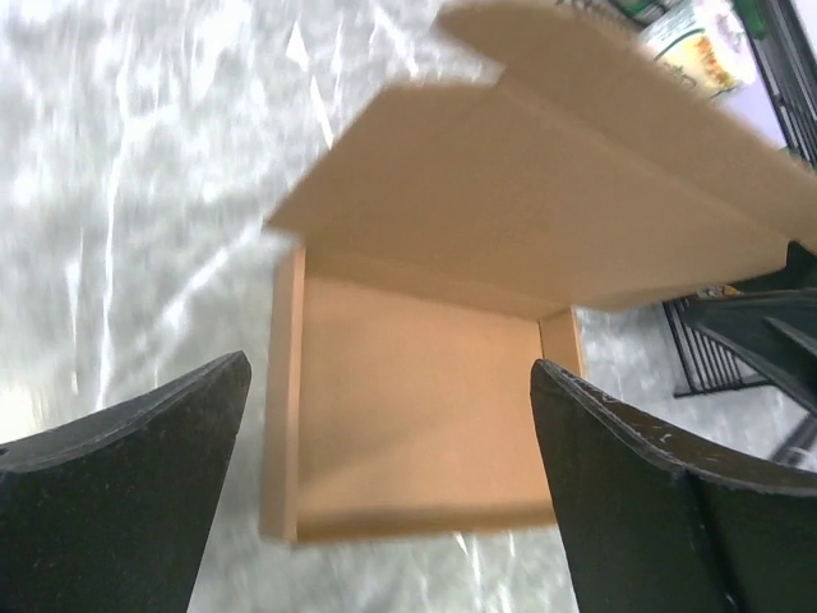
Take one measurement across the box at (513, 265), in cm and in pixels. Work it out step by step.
Actual size ~ 20.2 cm
Endpoints: (284, 539), (670, 79)
Size in the image = sqrt((670 - 284)**2 + (539 - 79)**2) = 600 px
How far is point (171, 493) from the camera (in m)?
0.103
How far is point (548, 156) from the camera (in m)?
0.162
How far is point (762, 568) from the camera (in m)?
0.056
